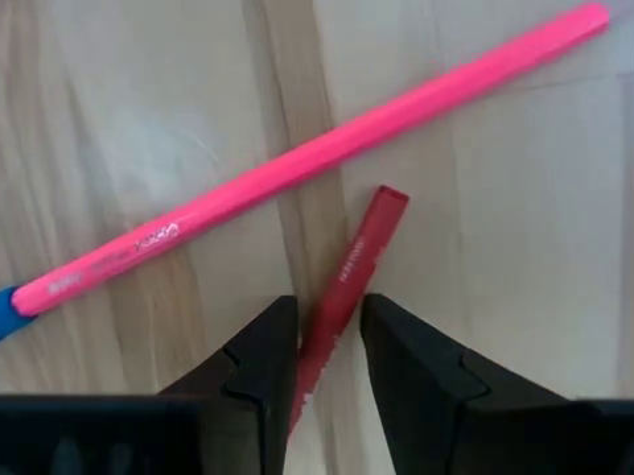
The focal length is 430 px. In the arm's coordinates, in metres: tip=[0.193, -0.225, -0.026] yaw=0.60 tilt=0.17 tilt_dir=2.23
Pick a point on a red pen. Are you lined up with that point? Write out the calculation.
Red pen: at (369, 244)
Where the gripper would land: (333, 316)
Error right in the image ~ 0.005 m
Error up in the image ~ 0.022 m
Image right, in the arm's axes = (cos(yaw), sin(yaw)) = (cos(0.60), sin(0.60)) = (0.825, 0.565)
Image up, in the arm's axes = (-sin(yaw), cos(yaw)) = (-0.565, 0.825)
Move = error right * image right + error up * image up = 0.005 * (0.825, 0.565) + 0.022 * (-0.565, 0.825) = (-0.008, 0.021) m
Target = tip + move = (0.193, -0.225) + (-0.008, 0.021) = (0.185, -0.204) m
Distance to move = sqrt((-0.008)**2 + 0.021**2) = 0.022 m
Lined up (within 0.02 m)? 0.022 >= 0.02, so no
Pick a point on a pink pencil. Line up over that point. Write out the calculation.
Pink pencil: at (305, 151)
Where the gripper would land: (333, 316)
Error right in the image ~ -0.008 m
Error up in the image ~ 0.041 m
Image right, in the arm's axes = (cos(yaw), sin(yaw)) = (cos(0.60), sin(0.60)) = (0.825, 0.565)
Image up, in the arm's axes = (-sin(yaw), cos(yaw)) = (-0.565, 0.825)
Move = error right * image right + error up * image up = -0.008 * (0.825, 0.565) + 0.041 * (-0.565, 0.825) = (-0.030, 0.029) m
Target = tip + move = (0.193, -0.225) + (-0.030, 0.029) = (0.163, -0.196) m
Distance to move = sqrt((-0.030)**2 + 0.029**2) = 0.042 m
Lined up before the move (within 0.02 m)? 0.042 >= 0.02, so no
